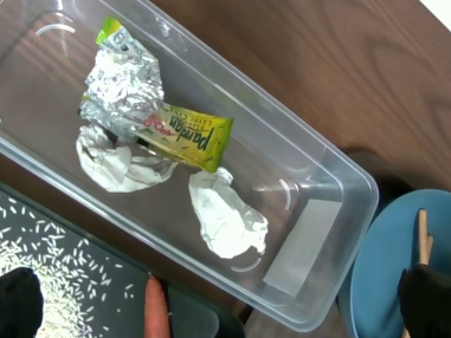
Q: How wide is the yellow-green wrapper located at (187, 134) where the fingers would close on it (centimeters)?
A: 6.8 centimetres.
